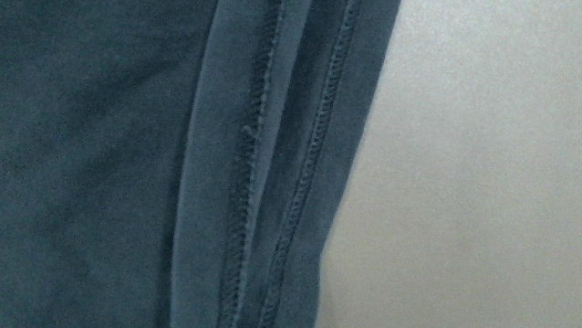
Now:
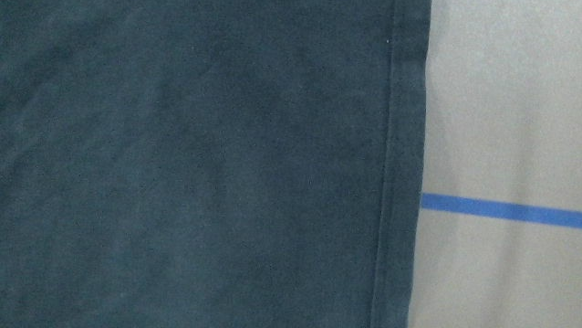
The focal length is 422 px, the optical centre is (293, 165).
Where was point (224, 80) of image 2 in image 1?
out of view
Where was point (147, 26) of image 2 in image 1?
out of view
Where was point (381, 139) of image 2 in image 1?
out of view
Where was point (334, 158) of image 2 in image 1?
out of view
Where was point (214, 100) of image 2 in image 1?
out of view
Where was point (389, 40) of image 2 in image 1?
out of view
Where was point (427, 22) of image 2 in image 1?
out of view
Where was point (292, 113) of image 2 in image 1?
out of view
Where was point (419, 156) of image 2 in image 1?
out of view
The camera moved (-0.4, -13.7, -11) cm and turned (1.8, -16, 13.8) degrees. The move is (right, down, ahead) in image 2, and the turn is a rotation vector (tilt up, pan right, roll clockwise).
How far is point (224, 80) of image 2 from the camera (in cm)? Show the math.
Match in image 1: out of view, so can't triangulate
Depth ≈ 26.7 cm
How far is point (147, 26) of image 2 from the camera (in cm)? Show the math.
Match in image 1: out of view, so can't triangulate
Depth ≈ 27.5 cm
